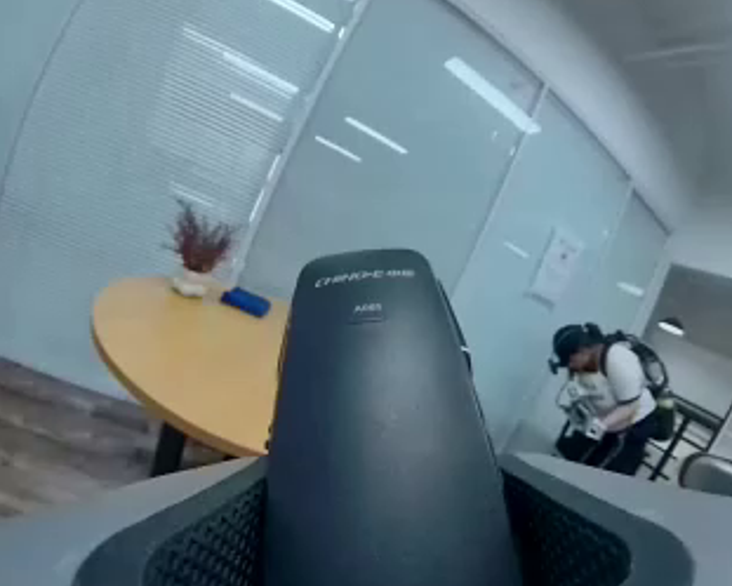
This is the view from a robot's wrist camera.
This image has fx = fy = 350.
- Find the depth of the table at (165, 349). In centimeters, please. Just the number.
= 66.1
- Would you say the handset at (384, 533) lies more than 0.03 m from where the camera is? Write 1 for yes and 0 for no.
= 1
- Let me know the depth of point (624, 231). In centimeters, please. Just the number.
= 219.8
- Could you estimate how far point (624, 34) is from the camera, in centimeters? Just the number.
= 167.1
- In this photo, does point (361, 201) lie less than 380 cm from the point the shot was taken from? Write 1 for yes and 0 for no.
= 1
